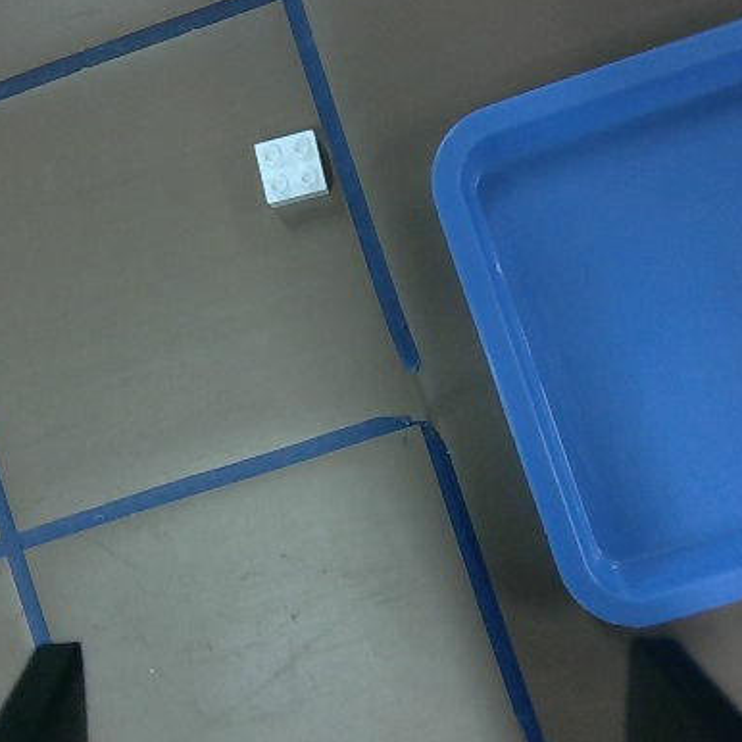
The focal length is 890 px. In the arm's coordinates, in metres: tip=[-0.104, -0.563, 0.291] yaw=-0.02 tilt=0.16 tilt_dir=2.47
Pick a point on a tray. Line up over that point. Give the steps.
Tray: at (673, 222)
Where the gripper would land: (389, 437)
Error right in the image ≈ 0.139 m
Error up in the image ≈ 0.107 m
Image right, in the arm's axes = (cos(yaw), sin(yaw)) = (cos(-0.02), sin(-0.02)) = (1.000, -0.020)
Image up, in the arm's axes = (-sin(yaw), cos(yaw)) = (0.020, 1.000)
Move = error right × image right + error up × image up = 0.139 × (1.000, -0.020) + 0.107 × (0.020, 1.000) = (0.141, 0.104) m
New position = tip + move = (-0.104, -0.563) + (0.141, 0.104) = (0.037, -0.459) m
Length of the move = √(0.141² + 0.104²) = 0.175 m
Already lined up (within 0.02 m)? 0.175 ≥ 0.02, so no
